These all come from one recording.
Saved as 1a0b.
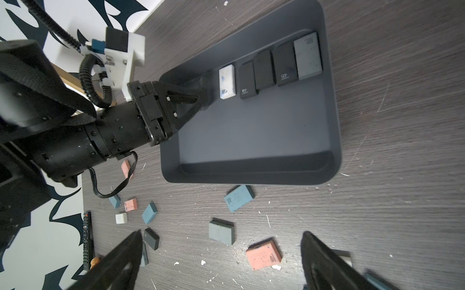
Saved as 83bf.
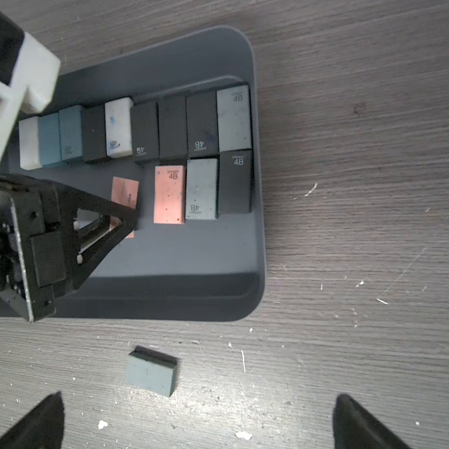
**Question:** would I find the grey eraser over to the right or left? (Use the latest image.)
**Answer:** Left

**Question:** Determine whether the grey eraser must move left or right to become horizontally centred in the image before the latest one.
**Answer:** Left

